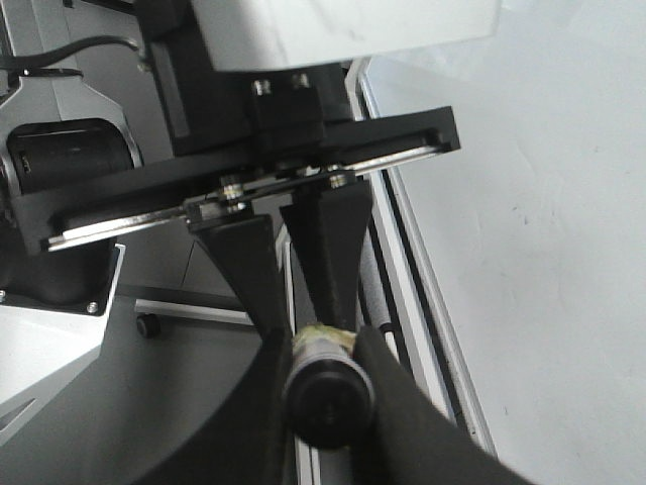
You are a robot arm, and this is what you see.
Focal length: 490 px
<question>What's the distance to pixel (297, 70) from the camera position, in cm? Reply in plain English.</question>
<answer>In this image, the depth of pixel (297, 70) is roughly 14.7 cm.</answer>
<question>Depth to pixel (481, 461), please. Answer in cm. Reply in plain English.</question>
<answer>The camera is separated from pixel (481, 461) by 6.5 cm.</answer>
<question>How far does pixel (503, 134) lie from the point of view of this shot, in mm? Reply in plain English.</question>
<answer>Seen from the camera, pixel (503, 134) lies at a depth of 423 mm.</answer>
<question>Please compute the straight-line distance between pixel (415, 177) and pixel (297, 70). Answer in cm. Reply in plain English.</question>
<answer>Taking depth into account, pixel (415, 177) and pixel (297, 70) are 41.9 cm apart.</answer>
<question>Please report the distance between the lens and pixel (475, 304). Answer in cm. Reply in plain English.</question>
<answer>Relative to the camera, pixel (475, 304) sits at a depth of 41.4 cm.</answer>
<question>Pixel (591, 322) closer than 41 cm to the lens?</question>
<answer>yes</answer>
